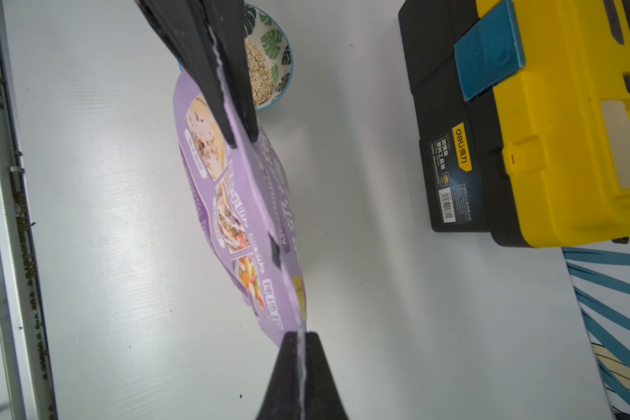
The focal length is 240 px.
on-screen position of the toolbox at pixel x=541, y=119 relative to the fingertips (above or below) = above
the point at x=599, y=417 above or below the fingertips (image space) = below
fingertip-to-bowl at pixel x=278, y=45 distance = 29.1 centimeters
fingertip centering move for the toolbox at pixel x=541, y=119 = 20.3 centimeters to the right; 5.9 centimeters up
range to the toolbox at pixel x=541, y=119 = 20.4 centimeters
